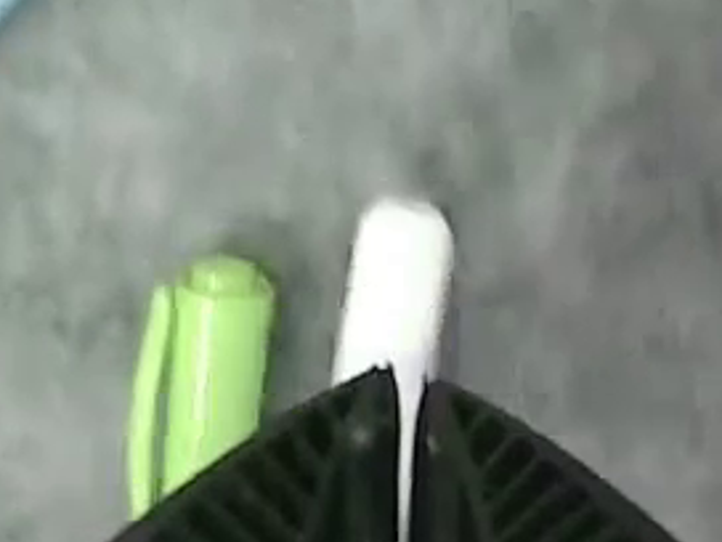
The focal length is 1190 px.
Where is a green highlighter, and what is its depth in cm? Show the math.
Pixel: (197, 383)
Edges: (134, 380), (260, 396)
Size in the image = √((260 − 134)² + (396 − 380)²) = 127 px
Physical size ≈ 1.5 cm
Depth = focal length × physical size ÷ size in the image = 1190 × 1.5 ÷ 127 = 14.1 cm
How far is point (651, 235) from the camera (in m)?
0.152
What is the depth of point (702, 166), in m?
0.150
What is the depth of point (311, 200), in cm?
15.0
